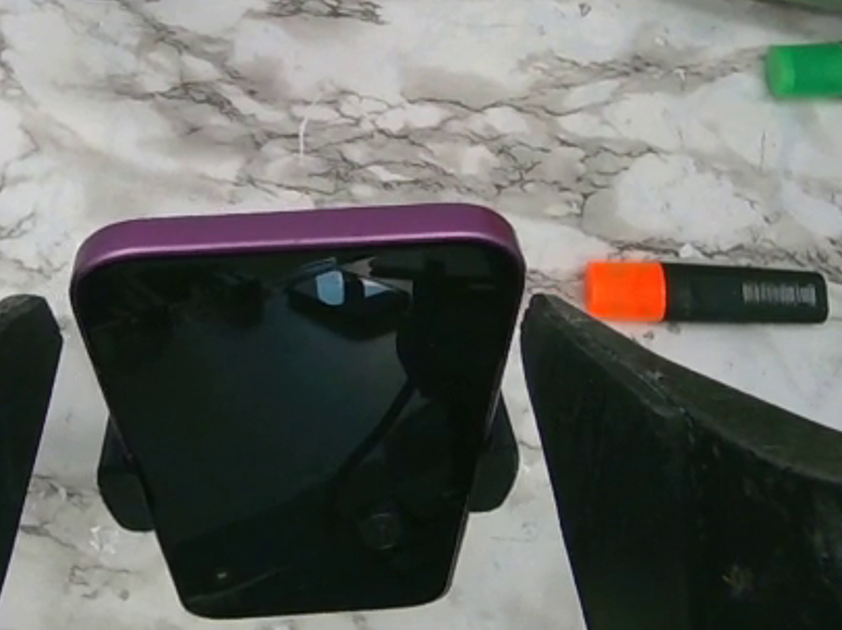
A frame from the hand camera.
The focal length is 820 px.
In the camera view, does sliding the orange marker at 625,289 away from the green marker at 822,69 mean moving it left or right?

Left

With zero at the image's left edge, would a horizontal ruler reading at the green marker at 822,69 exceed one at the orange marker at 625,289?

Yes

A scan reads the image's pixels row by row starting from the bottom. Which does it reach first, the green marker at 822,69 or the orange marker at 625,289?

The orange marker

